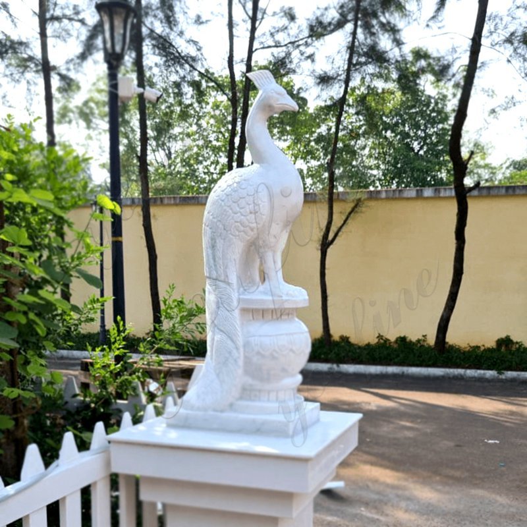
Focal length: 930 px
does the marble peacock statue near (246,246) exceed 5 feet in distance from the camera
yes
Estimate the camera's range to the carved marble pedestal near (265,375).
About 10.2 feet from the camera.
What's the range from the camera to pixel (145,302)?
14.7 feet or so.
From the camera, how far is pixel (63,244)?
It's about 7.0 feet away.
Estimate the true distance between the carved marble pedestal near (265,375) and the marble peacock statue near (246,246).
Looks like 1.5 feet.
